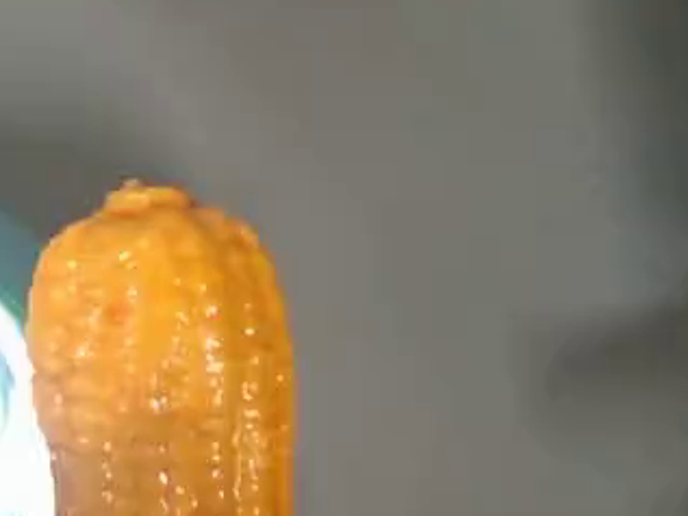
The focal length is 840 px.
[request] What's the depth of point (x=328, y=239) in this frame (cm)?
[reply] 50.8 cm
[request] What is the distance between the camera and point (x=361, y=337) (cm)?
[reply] 51.6 cm
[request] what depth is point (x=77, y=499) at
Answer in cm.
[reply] 13.1 cm
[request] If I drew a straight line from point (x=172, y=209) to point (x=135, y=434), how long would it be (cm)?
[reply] 3.9 cm
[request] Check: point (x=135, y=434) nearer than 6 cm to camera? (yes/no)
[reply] No
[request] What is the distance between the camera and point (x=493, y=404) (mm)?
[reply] 525 mm
